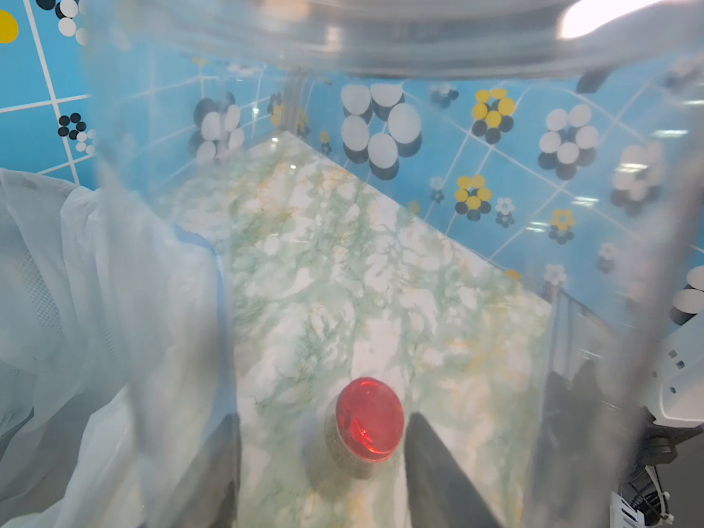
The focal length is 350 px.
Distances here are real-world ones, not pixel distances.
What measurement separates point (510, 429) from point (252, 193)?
49.3 cm

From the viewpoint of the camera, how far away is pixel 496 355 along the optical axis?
22.91 inches

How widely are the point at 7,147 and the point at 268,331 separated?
0.41 m

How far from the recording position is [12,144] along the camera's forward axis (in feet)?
1.31

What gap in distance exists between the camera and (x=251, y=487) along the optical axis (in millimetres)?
70

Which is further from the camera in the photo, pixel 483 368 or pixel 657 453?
pixel 483 368

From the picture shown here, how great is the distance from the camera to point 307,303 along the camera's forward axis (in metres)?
0.52

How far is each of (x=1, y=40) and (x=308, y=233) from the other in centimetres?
45.1

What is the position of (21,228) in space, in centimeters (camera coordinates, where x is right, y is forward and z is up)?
(-22.4, 21.2, 2.3)

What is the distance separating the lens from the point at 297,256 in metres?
0.56

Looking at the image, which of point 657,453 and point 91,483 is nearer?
point 91,483

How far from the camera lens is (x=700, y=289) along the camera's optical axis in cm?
69.0

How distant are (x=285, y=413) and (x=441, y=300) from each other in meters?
0.32

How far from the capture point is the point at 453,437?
0.48 metres

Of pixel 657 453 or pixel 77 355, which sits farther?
pixel 657 453

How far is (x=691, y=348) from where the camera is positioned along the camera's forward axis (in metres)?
0.40

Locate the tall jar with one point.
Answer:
(393, 183)

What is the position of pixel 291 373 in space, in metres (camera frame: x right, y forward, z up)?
(-0.078, 0.445, -0.127)
